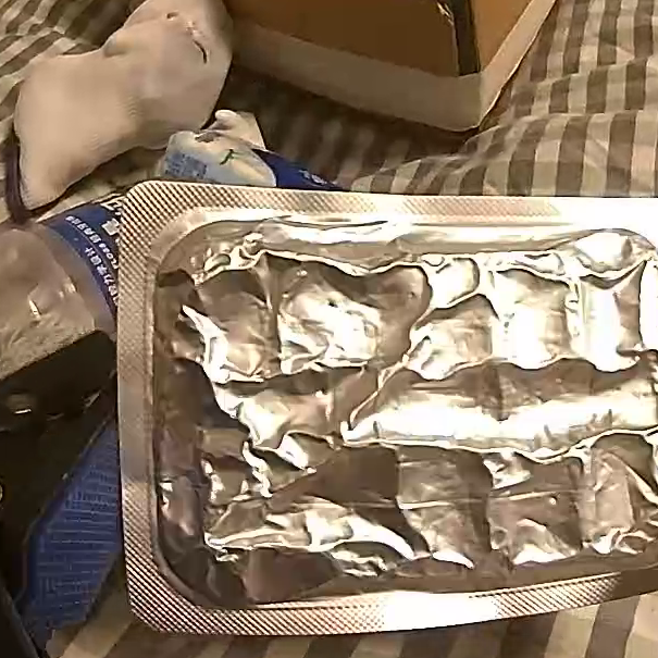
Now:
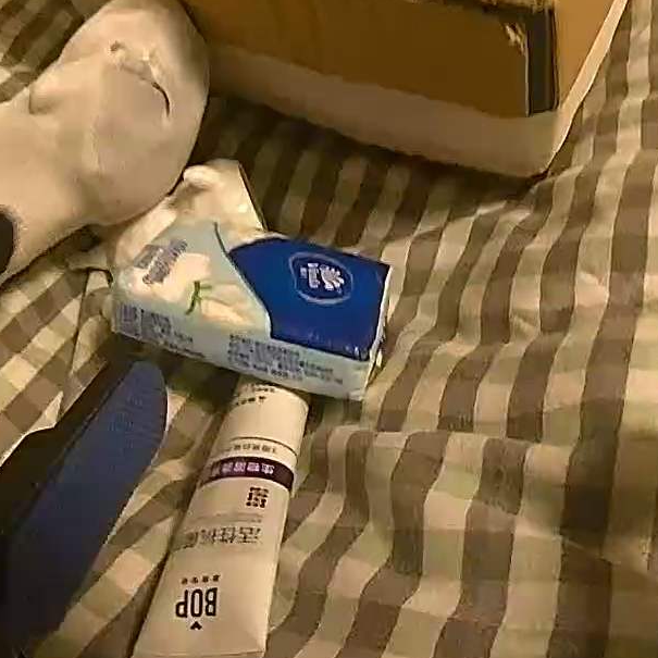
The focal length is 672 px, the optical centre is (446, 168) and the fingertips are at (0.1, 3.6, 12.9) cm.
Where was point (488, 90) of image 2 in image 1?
[429, 55]
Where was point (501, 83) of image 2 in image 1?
[438, 50]
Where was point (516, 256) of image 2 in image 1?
[442, 179]
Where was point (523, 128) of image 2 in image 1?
[457, 91]
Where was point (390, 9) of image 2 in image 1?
out of view
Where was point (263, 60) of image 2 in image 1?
[273, 34]
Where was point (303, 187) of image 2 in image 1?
[296, 141]
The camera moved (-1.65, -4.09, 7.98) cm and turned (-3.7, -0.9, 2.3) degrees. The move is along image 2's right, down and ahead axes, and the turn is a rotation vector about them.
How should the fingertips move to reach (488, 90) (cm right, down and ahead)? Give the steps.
In image 1: (429, 55)
Lens distortion: small
Without the rotation = (429, 55) rotated by (3.7, 0.9, -2.3) degrees = (434, 10)
Shift in y = 10 - 90 = -80 px
Pixels from centre = 10 - 168 = -158 px
Depth = (focal length * move down - pixels from centre * move ahead) / shift = (672 * (-4.09) - (-158) * 7.98) / (-80) = (-2748.48 - (-1260.84)) / (-80) = -1487.64 / (-80) = 18.6 cm
Right of the camera = (x - centre x) * depth / focal length = (488 - 446) * 18.6 / 672 = 1.2 cm
Down from the camera = (y - centre y) * depth / focal length = (90 - 168) * 18.6 / 672 = -2.2 cm
From the fingertips = (right, down, depth) - fingertips = (1.2, -2.2, 18.6) - (0.1, 3.6, 12.9) = (1.1, -5.8, 5.7) cm
Would closing now pinch that exact spot? no
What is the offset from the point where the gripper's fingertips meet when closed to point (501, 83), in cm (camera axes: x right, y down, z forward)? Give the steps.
In image 1: (438, 50)
Lens distortion: small
Without the rotation = (438, 50) rotated by (3.7, 0.9, -2.3) degrees = (443, 5)
Shift in y = 5 - 83 = -78 px
Pixels from centre = 5 - 168 = -163 px
Depth = (focal length * move down - pixels from centre * move ahead) / shift = (672 * (-4.09) - (-163) * 7.98) / (-78) = (-2748.48 - (-1300.74)) / (-78) = -1447.74 / (-78) = 18.6 cm
Right of the camera = (x - centre x) * depth / focal length = (501 - 446) * 18.6 / 672 = 1.5 cm
Down from the camera = (y - centre y) * depth / focal length = (83 - 168) * 18.6 / 672 = -2.4 cm
From the fingertips = (right, down, depth) - fingertips = (1.5, -2.4, 18.6) - (0.1, 3.6, 12.9) = (1.4, -6.0, 5.7) cm
Would closing now pinch that exact spot? no
